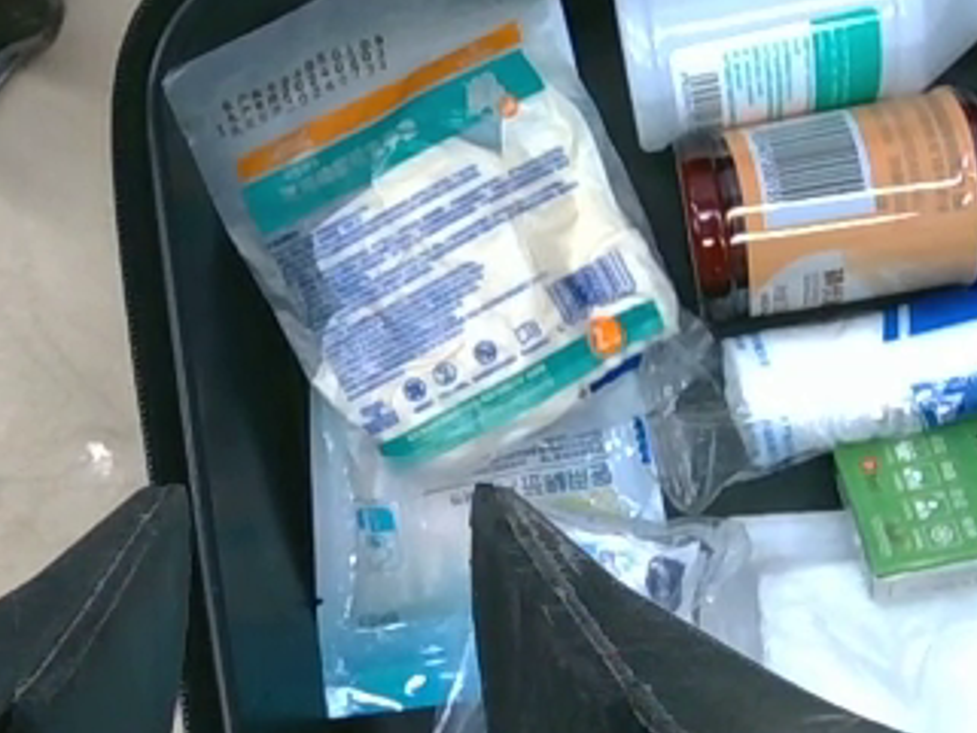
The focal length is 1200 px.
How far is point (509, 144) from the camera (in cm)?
29.8
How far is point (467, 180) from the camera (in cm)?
29.7
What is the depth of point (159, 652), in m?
0.13
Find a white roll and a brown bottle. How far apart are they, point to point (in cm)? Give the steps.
White roll: pixel (935, 360), depth ≈ 25.7 cm
Brown bottle: pixel (890, 199), depth ≈ 25.1 cm
Difference in the image plane ≈ 3.6 cm
Depth difference = 25.7 - 25.1 = 0.6 cm
Distance = sqrt(difference in the image plane^2 + depth difference^2) = sqrt(3.6^2 + 0.6^2) = 3.6 cm
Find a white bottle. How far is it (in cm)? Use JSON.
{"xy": [853, 4], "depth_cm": 25.5}
